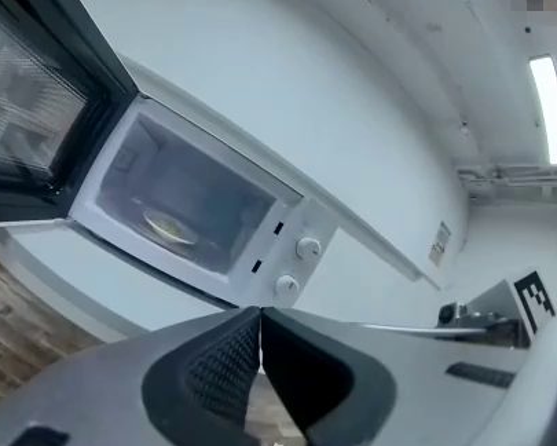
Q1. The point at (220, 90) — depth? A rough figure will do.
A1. 130 cm

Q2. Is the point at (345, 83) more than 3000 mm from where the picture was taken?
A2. No

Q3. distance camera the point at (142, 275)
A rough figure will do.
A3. 29 cm

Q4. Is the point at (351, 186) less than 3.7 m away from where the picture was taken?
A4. Yes

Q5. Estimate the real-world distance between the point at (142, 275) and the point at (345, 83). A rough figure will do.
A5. 214 cm

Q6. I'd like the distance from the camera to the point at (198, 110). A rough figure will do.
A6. 133 cm

